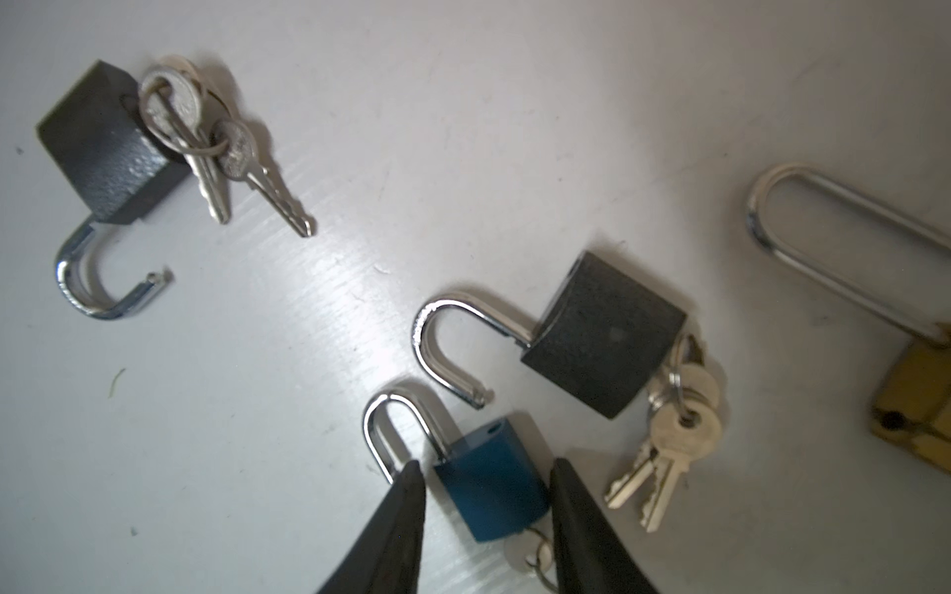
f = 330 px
Q1. Based on the photo, which is farther from the gripper's fingertips: the grey padlock at 602,334 or the blue padlock at 489,483?
A1. The grey padlock

Q2. With the grey padlock at 602,334 as the fixed target, is the key at 519,558 moved down or up in the image?
A2. Up

Q3. Would the key at 519,558 need to move right to be level horizontally with the gripper, the gripper staying put? Reply YES or NO.
A3. NO

